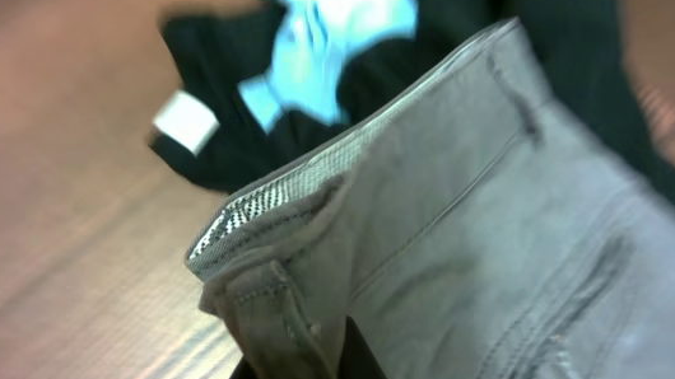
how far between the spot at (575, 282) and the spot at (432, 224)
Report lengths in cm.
7.7
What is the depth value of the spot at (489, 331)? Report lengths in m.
0.221
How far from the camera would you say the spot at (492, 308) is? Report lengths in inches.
8.7
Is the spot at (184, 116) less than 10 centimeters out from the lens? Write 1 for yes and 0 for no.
0
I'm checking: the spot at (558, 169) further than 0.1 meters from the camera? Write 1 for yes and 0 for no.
1
